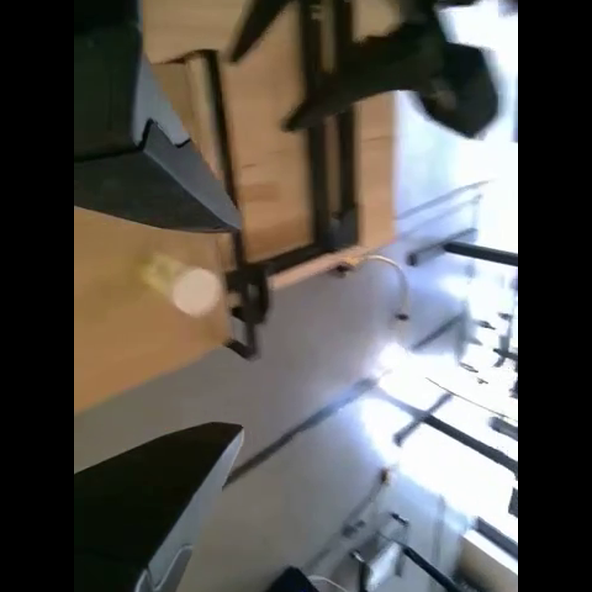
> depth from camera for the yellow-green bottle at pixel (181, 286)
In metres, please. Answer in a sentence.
Seen from the camera, the yellow-green bottle at pixel (181, 286) lies at a depth of 0.21 m.
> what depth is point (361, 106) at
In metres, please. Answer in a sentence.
In this image, the depth of point (361, 106) is roughly 0.53 m.
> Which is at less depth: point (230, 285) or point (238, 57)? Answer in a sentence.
Between point (230, 285) and point (238, 57), the one that comes first in depth is point (238, 57).
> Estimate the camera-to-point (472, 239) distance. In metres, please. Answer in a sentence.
Along the camera's viewing axis, point (472, 239) is 2.85 m out.
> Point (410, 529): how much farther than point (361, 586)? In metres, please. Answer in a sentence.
The difference in camera distance, point (410, 529) minus point (361, 586), is 0.46 m.
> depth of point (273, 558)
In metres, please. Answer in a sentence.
Point (273, 558) sits 2.27 m from the camera.
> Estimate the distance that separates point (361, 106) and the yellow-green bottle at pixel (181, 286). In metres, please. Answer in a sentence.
Between point (361, 106) and the yellow-green bottle at pixel (181, 286), the distance is 0.43 m.
